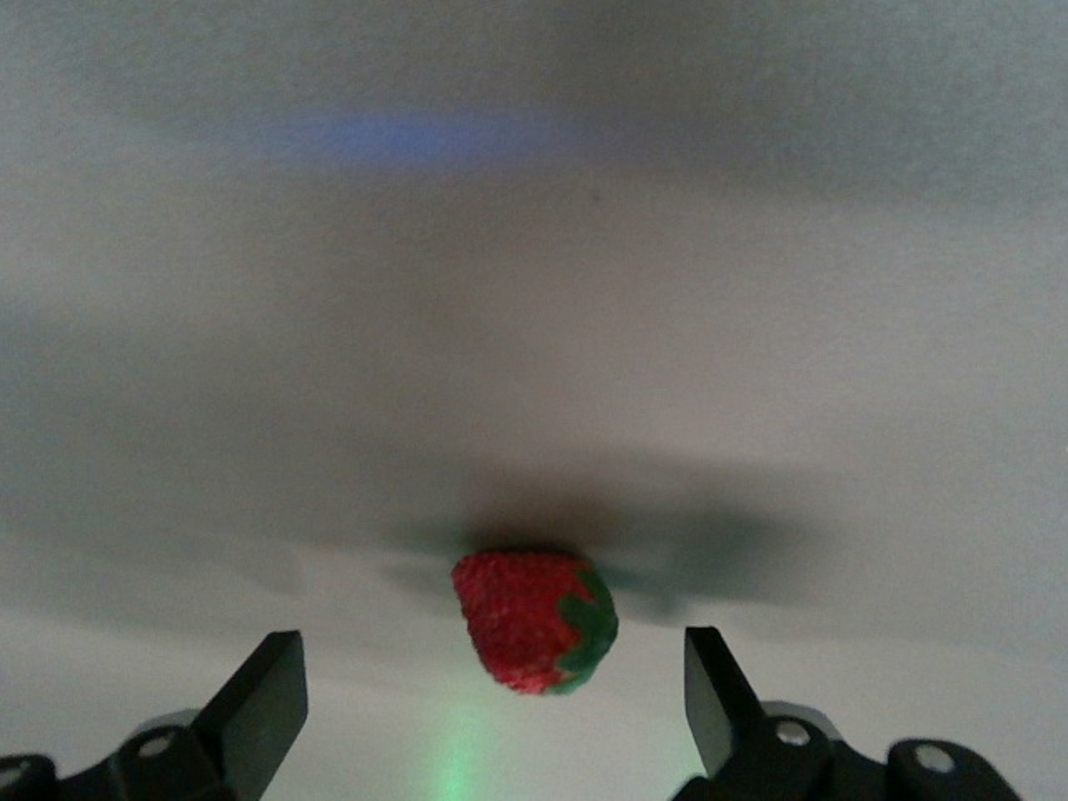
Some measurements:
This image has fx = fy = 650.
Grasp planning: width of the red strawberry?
Approx. 0.032 m
